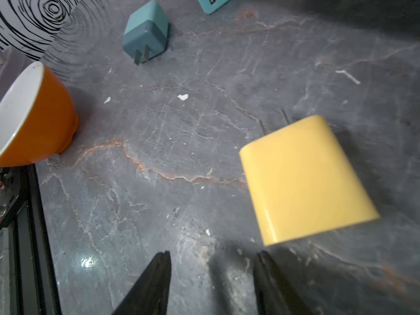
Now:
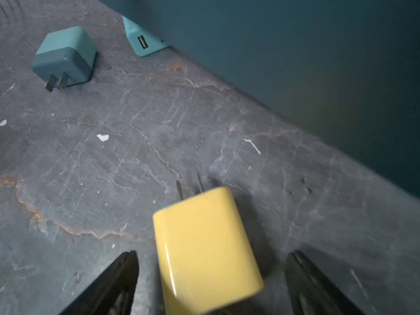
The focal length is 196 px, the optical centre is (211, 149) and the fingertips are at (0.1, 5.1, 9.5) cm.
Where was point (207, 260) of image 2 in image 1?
[305, 187]
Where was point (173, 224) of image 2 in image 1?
[262, 156]
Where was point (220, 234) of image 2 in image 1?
[317, 161]
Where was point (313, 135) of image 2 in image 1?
out of view
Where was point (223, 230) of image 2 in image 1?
[321, 157]
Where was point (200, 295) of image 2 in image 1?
[301, 220]
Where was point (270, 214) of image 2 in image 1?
[377, 149]
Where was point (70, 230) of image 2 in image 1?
[166, 176]
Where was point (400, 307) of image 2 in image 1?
out of view
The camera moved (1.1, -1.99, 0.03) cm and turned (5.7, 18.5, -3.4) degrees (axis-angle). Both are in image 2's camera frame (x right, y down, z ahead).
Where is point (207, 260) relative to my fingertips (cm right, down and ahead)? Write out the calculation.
In image 1: (305, 187)
Lens distortion: small, but non-square pixels can throw off triangulation
Depth by eye: about 8.1 cm
Right of the camera: about -0.1 cm
Down from the camera: about 4.3 cm
From the fingertips = (right, down, depth) - fingertips = (-0.1, 4.3, 8.1) - (0.1, 5.1, 9.5) = (-0.2, -0.8, -1.4) cm
Between the fingers? maybe
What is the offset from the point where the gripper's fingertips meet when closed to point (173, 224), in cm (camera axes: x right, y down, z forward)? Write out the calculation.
In image 1: (262, 156)
Lens distortion: small, but non-square pixels can throw off triangulation
Depth by eye: about 9.0 cm
Right of the camera: about -1.7 cm
Down from the camera: about 3.2 cm
From the fingertips = (right, down, depth) - fingertips = (-1.7, 3.2, 9.0) - (0.1, 5.1, 9.5) = (-1.8, -1.9, -0.5) cm
Between the fingers? no
